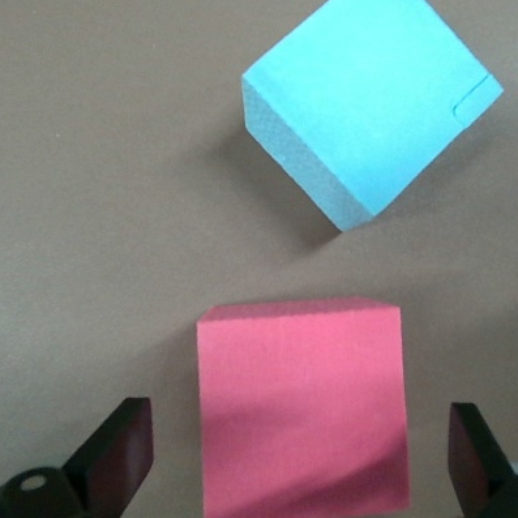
Prompt: A card covers exactly one half of the image, left or right. Which half must it be if the light blue block @ column 364, row 93 is hidden?
Response: right

Prompt: With scissors working up from the picture's bottom, which of the light blue block @ column 364, row 93 or the pink block @ column 300, row 377 do they reach first?
Response: the pink block

Prompt: To hold on to the light blue block @ column 364, row 93 for as long as possible while panning, which way should the camera go, left or right?
Response: right

